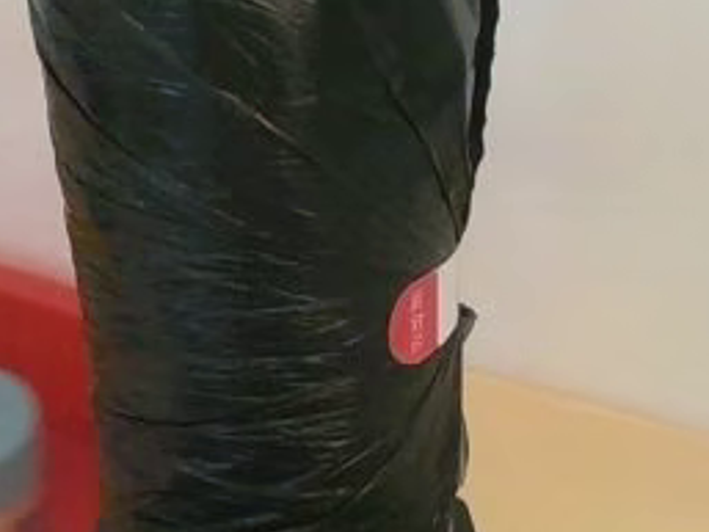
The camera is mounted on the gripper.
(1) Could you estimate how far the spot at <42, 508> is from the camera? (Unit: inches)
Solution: 13.4 inches.
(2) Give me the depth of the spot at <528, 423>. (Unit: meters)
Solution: 0.378 meters.
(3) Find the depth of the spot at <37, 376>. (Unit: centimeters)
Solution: 41.0 centimeters.
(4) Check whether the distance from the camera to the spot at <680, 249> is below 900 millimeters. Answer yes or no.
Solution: Yes.
